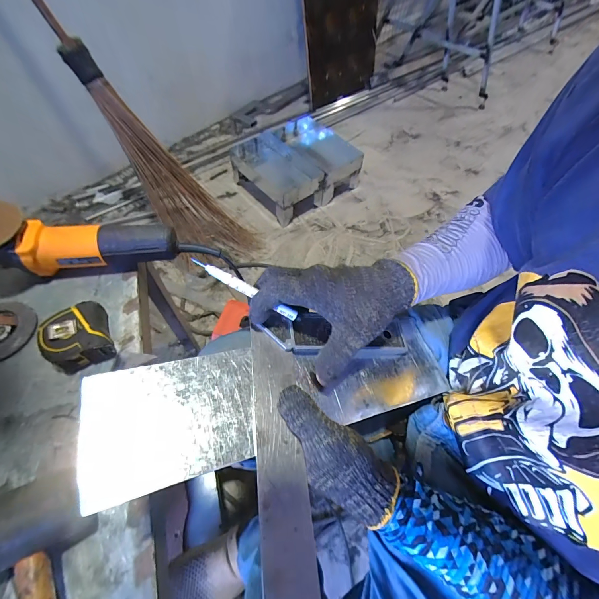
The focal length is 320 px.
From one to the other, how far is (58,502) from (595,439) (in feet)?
1.43

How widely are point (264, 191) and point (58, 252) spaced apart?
97.9cm

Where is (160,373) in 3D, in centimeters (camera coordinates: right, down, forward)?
(-12.4, 6.6, 28.1)

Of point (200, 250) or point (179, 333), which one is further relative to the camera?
point (179, 333)

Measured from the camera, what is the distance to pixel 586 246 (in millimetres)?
212

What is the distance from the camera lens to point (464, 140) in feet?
5.55

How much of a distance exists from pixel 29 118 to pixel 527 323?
5.263ft

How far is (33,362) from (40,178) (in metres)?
1.27

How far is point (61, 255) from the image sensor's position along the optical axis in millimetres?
455

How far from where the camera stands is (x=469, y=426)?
330 millimetres

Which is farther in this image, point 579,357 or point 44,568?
point 44,568

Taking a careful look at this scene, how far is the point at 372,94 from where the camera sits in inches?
75.35

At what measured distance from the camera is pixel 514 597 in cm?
24.2

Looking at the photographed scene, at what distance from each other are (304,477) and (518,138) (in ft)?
6.73

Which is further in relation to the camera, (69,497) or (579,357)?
(69,497)

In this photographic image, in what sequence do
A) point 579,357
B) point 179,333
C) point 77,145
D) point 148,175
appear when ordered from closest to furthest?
point 579,357 < point 179,333 < point 148,175 < point 77,145

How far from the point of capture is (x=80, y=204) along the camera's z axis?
1.29 meters

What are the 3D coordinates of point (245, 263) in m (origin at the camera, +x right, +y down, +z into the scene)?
(-0.205, -0.137, 1.189)

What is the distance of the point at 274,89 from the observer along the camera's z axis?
195.0cm

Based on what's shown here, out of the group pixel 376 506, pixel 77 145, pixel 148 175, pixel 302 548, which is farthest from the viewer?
pixel 77 145

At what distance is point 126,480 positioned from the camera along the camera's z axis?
237 mm

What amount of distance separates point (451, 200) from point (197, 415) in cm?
147.7

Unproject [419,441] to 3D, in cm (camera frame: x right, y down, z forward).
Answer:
(13.6, 16.1, 35.7)
